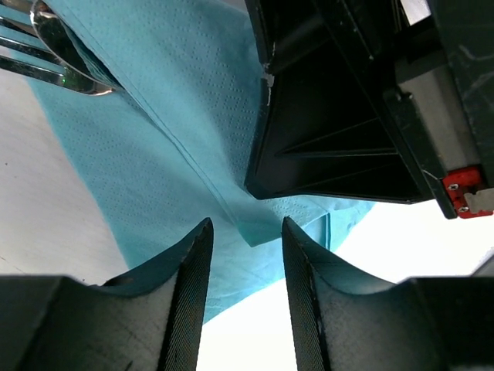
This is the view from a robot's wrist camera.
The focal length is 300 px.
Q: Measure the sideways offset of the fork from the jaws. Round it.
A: 7 centimeters left
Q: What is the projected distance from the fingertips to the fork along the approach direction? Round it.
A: 3 centimeters
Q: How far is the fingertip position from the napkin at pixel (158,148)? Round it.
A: 5 centimeters
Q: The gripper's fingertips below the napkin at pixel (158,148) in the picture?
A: yes
